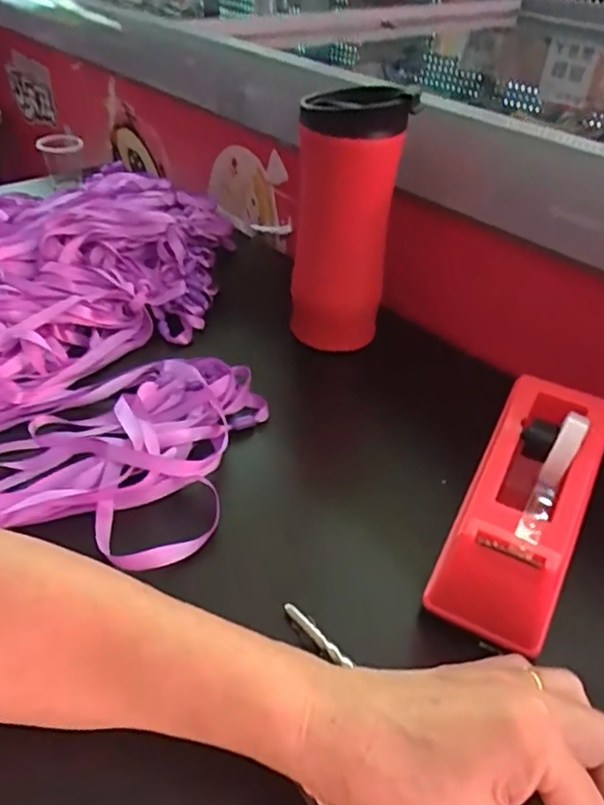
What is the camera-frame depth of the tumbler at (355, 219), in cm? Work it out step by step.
Edges: (361, 85), (348, 351)
Physical span across the line of sight ≈ 20.2 cm
Apparent span = √((361 - 348)² + (351 - 85)²) = 266 px
Focal length ≈ 620 px
Depth = focal length × physical span / apparent span = 620 × 20.2 / 266 = 47.1 cm
